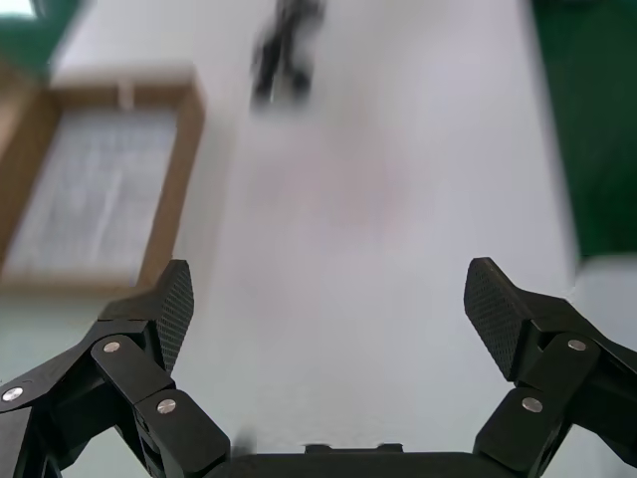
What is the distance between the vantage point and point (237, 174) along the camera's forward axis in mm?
430

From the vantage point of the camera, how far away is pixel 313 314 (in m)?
0.362

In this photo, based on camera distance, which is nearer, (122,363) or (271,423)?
(122,363)

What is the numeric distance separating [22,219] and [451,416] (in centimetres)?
43.4

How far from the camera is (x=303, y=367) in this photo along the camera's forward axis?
34.4 cm

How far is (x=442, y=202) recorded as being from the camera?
1.306 feet

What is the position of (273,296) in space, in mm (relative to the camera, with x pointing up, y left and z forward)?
(-49, 39, 371)

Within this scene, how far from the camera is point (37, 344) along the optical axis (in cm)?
36.5

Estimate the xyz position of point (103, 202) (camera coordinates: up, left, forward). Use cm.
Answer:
(3.6, 21.4, 41.8)

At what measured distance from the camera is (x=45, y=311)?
0.377m

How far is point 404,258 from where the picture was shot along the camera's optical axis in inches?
14.86

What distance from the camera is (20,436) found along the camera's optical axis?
78 millimetres

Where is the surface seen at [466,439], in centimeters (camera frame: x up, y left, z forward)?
(-14.5, -10.7, 31.5)

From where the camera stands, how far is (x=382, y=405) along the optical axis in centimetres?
33.0

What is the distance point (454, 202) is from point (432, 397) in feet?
0.561

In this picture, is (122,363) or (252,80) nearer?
(122,363)

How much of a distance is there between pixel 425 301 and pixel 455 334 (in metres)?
0.034

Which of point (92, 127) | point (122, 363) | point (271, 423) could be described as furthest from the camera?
point (92, 127)

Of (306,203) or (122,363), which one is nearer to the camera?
(122,363)

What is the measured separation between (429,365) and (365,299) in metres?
0.072

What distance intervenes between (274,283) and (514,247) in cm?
20.7

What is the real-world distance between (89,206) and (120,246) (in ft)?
0.203

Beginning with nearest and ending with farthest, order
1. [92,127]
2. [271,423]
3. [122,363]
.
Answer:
[122,363]
[271,423]
[92,127]
